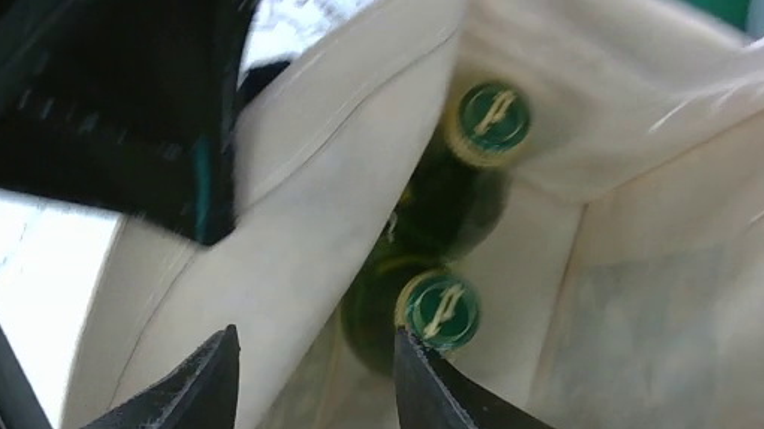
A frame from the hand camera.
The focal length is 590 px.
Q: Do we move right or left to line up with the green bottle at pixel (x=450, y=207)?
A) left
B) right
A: B
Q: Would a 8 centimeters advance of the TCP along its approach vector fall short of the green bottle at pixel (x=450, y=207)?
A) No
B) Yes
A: B
